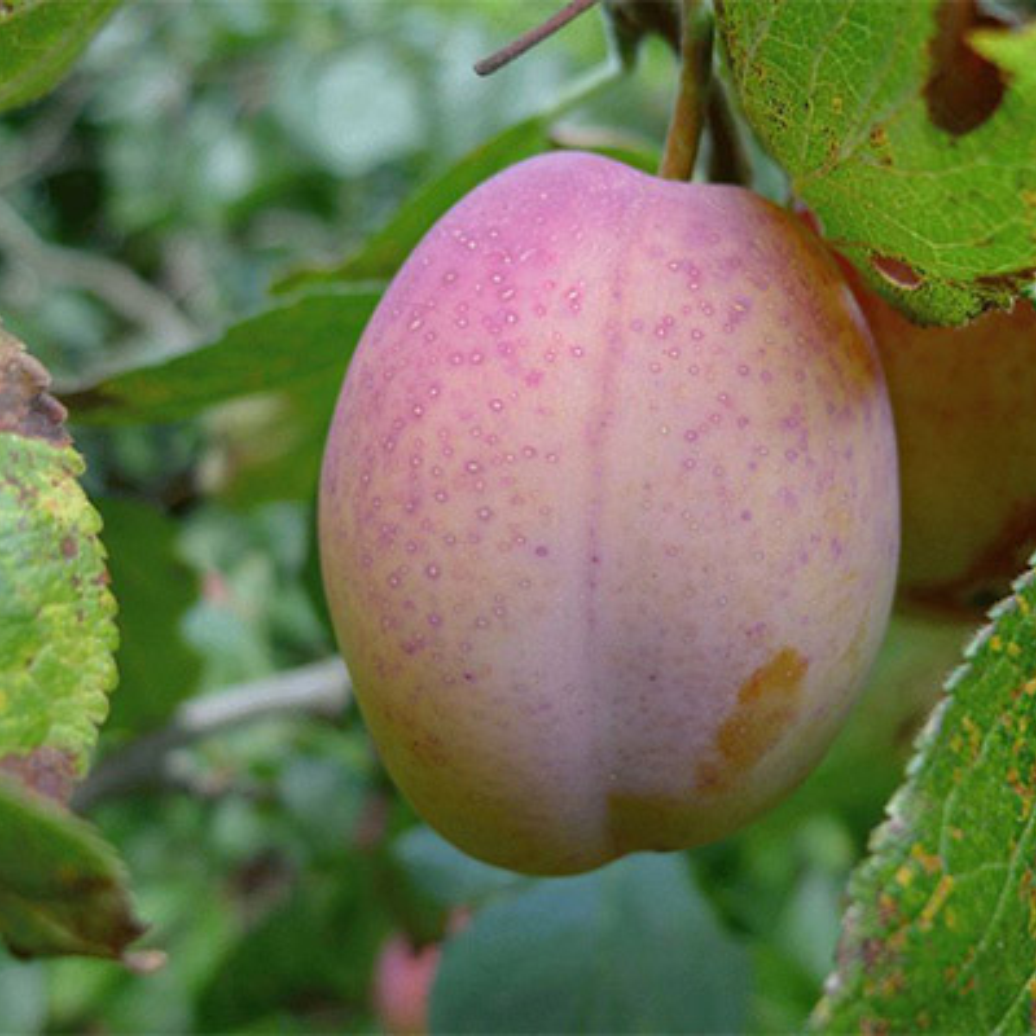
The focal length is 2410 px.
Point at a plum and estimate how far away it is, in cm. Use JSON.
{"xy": [609, 511], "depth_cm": 15.9}
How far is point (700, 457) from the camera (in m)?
0.16
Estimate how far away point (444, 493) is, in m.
0.16
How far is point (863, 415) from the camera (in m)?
0.17
